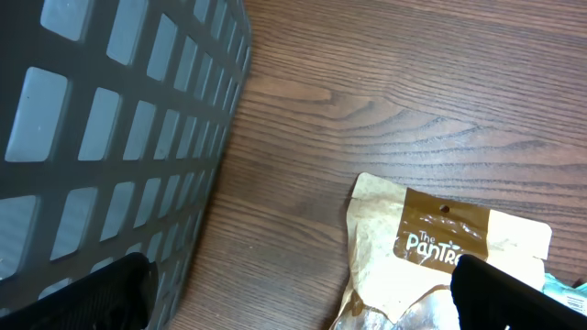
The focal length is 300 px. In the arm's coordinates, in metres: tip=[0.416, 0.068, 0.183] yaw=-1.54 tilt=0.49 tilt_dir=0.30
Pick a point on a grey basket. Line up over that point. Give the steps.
Grey basket: at (125, 69)
Spot straight below the gripper: (321, 205)
Offset right in the image ≈ -0.066 m
Offset up in the image ≈ 0.070 m
Image right, in the arm's axes = (cos(yaw), sin(yaw)) = (cos(-1.54), sin(-1.54)) = (0.031, -1.000)
Image up, in the arm's axes = (-sin(yaw), cos(yaw)) = (1.000, 0.031)
Move = offset right × image right + offset up × image up = -0.066 × (0.031, -1.000) + 0.070 × (1.000, 0.031) = (0.068, 0.068) m
Target = tip + move = (0.416, 0.068) + (0.068, 0.068) = (0.484, 0.136) m
Length of the move = √(0.068² + 0.068²) = 0.096 m
Already lined up (within 0.02 m)? 0.096 ≥ 0.02, so no
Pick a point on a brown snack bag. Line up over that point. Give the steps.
Brown snack bag: at (415, 229)
Spot straight below the gripper: (321, 205)
Offset right in the image ≈ 0.078 m
Offset up in the image ≈ -0.014 m
Image right, in the arm's axes = (cos(yaw), sin(yaw)) = (cos(-1.54), sin(-1.54)) = (0.031, -1.000)
Image up, in the arm's axes = (-sin(yaw), cos(yaw)) = (1.000, 0.031)
Move = offset right × image right + offset up × image up = 0.078 × (0.031, -1.000) + (-0.014) × (1.000, 0.031) = (-0.012, -0.078) m
Target = tip + move = (0.416, 0.068) + (-0.012, -0.078) = (0.404, -0.010) m
Length of the move = √((-0.012)² + (-0.078)²) = 0.079 m
Already lined up (within 0.02 m)? 0.079 ≥ 0.02, so no
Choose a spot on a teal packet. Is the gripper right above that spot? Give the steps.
Teal packet: at (571, 297)
Spot straight below the gripper: (321, 205)
Offset right in the image ≈ 0.197 m
Offset up in the image ≈ -0.064 m
Image right, in the arm's axes = (cos(yaw), sin(yaw)) = (cos(-1.54), sin(-1.54)) = (0.031, -1.000)
Image up, in the arm's axes = (-sin(yaw), cos(yaw)) = (1.000, 0.031)
Move = offset right × image right + offset up × image up = 0.197 × (0.031, -1.000) + (-0.064) × (1.000, 0.031) = (-0.058, -0.199) m
Target = tip + move = (0.416, 0.068) + (-0.058, -0.199) = (0.358, -0.131) m
Length of the move = √((-0.058)² + (-0.199)²) = 0.207 m
Lined up (within 0.02 m)? 0.207 ≥ 0.02, so no
